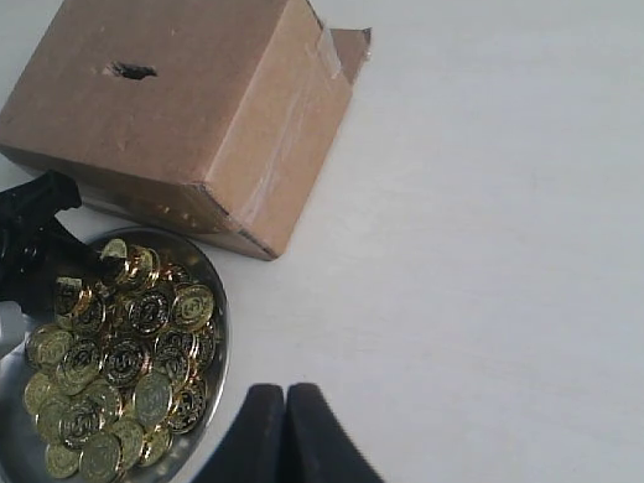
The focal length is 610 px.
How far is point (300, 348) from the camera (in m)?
0.39
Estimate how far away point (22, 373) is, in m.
0.47
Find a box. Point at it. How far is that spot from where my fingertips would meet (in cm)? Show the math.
Where the fingertips would meet: pixel (279, 422), depth ≈ 12.0 cm
Box: pixel (191, 103), depth ≈ 35.2 cm
Forward = object depth - fingertip depth = 35.2 - 12.0 = 23.2 cm
Right of the fingertips ≈ -5.2 cm
Down from the fingertips ≈ -12.2 cm
Total distance = √(forward² + right² + down²) = √(23.2² + (-5.2)² + (-12.2)²) = 26.7 cm
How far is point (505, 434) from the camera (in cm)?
31.8
